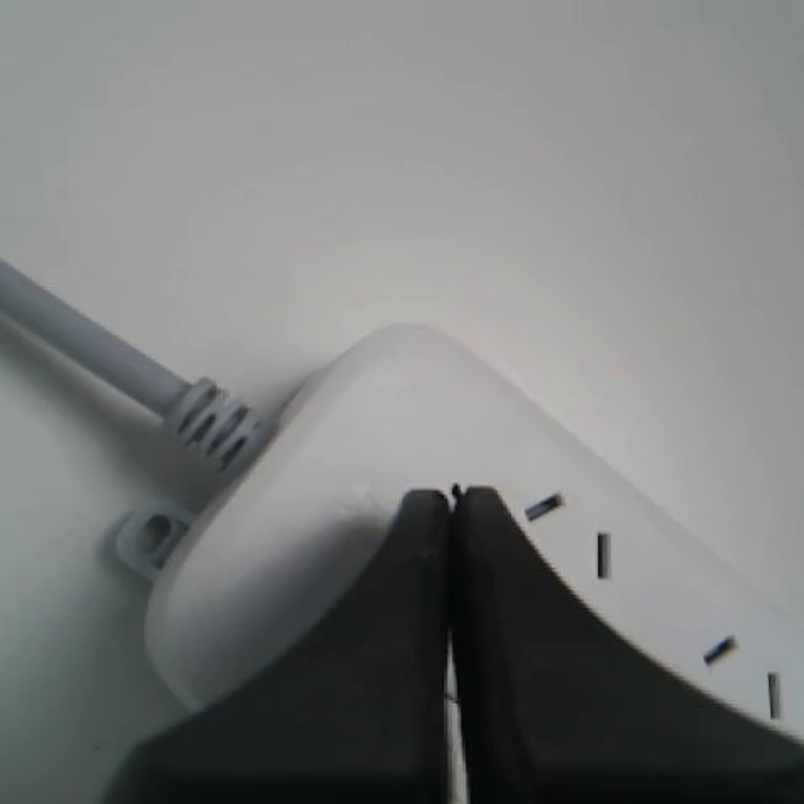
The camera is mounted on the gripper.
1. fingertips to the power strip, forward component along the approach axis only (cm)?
Around 2.1cm.
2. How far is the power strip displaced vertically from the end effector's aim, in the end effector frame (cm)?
Up: 1.8cm.
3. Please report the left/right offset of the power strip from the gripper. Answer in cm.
Left: 0.7cm.
